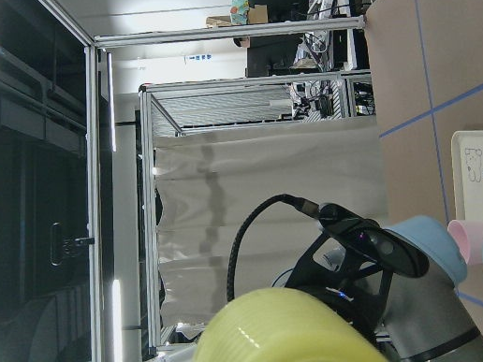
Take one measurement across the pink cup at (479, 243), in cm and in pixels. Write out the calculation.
Actual span: about 6.7 cm
Edge pixels: (478, 262), (481, 221)
Apparent span = sqrt((481 - 478)^2 + (262 - 221)^2) = 41 px
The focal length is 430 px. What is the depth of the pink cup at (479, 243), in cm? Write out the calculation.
Depth = focal length * actual span / apparent span = 430 * 6.7 / 41 = 70.3 cm
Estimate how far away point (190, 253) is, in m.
1.945
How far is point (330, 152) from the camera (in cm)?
196.2
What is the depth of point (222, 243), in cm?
194.3
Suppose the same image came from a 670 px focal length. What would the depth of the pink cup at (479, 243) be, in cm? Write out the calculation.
Depth = focal length * actual span / apparent span = 670 * 6.7 / 41 = 109.5 cm
